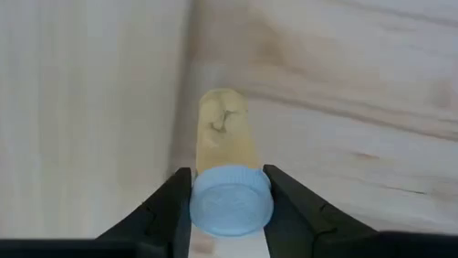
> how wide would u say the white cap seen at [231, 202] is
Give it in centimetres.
2.4 centimetres.
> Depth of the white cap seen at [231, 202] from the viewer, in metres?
0.084 metres.
